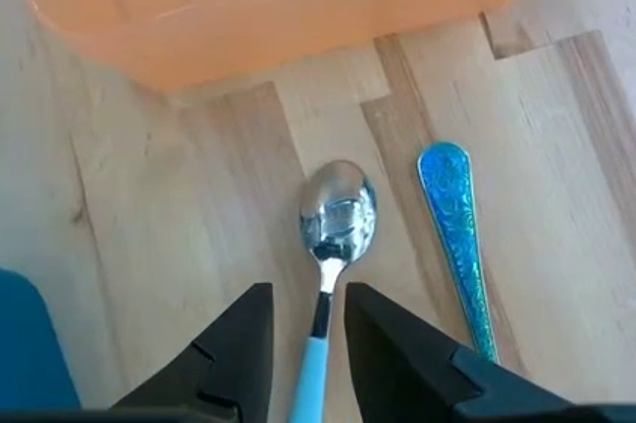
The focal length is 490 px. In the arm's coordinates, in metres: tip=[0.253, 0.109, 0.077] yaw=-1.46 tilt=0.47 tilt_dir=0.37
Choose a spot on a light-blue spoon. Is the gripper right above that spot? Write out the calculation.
Light-blue spoon: pixel (330, 259)
Where the gripper would land: (329, 294)
Error right in the image ≈ 0.000 m
Error up in the image ≈ 0.013 m
Image right, in the arm's axes = (cos(yaw), sin(yaw)) = (cos(-1.46), sin(-1.46)) = (0.111, -0.994)
Image up, in the arm's axes = (-sin(yaw), cos(yaw)) = (0.994, 0.111)
Move = error right · image right + error up · image up = 0.000 · (0.111, -0.994) + 0.013 · (0.994, 0.111) = (0.013, 0.001) m
Target = tip + move = (0.253, 0.109) + (0.013, 0.001) = (0.266, 0.110) m
Distance to move = √(0.013² + 0.001²) = 0.013 m
Lined up (within 0.02 m)? 0.013 < 0.02, so yes
